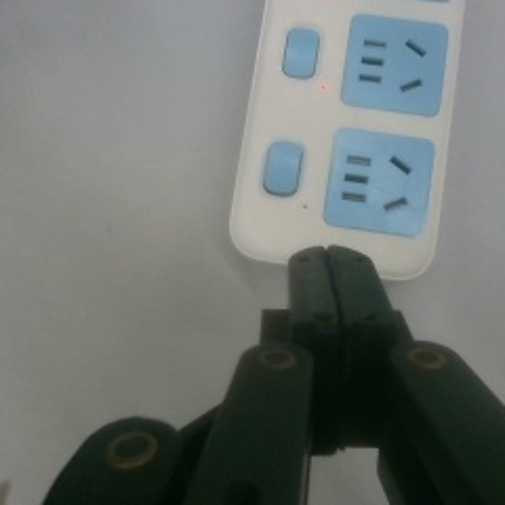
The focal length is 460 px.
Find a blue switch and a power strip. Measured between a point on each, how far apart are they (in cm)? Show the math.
Blue switch: at (304, 38), depth ~ 16.2 cm
Power strip: at (339, 173), depth ~ 15.8 cm
Difference in the image plane ~ 5.0 cm
Depth difference = 16.2 - 15.8 = 0.4 cm
Straight-line distance = sqrt(difference in the image plane**2 + depth difference**2) = sqrt(5.0**2 + 0.4**2) = 5.0 cm
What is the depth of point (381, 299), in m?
0.089
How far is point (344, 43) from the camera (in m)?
0.162
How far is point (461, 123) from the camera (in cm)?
18.8
